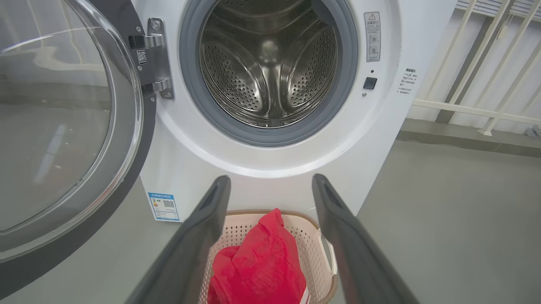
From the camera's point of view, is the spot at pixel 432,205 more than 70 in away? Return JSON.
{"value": false}

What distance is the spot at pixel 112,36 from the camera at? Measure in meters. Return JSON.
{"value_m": 0.239}

